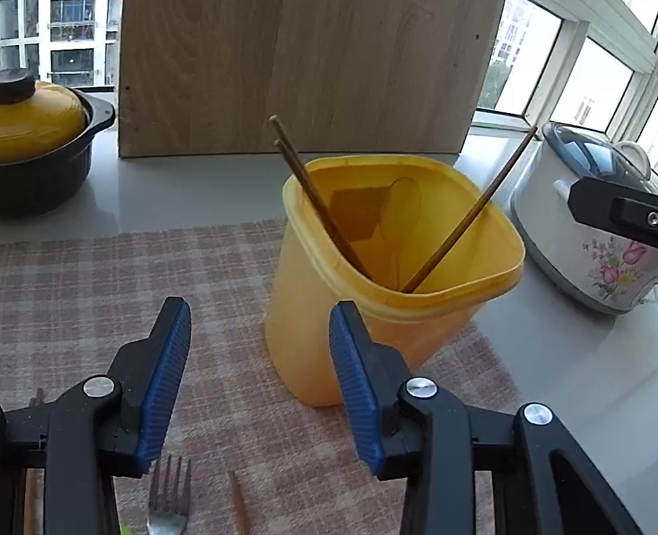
Q: I'm wondering how far the yellow-lidded black pot @ (x=17, y=154) is from the fork @ (x=165, y=510).
A: 29.1 cm
Q: Which is nearer to us in this shot, the surface at (x=411, y=421) or the yellow-lidded black pot @ (x=17, y=154)?
A: the surface at (x=411, y=421)
Q: Estimate the real-world distance between the surface at (x=257, y=279) and the surface at (x=411, y=421).
A: 27.8 cm
Q: Given 40 cm, is the surface at (x=257, y=279) nearer the camera than that?
A: yes
Q: Compared to the fork @ (x=165, y=510), how much farther from the lens is the large wooden board @ (x=309, y=8)?
A: 18.6 cm
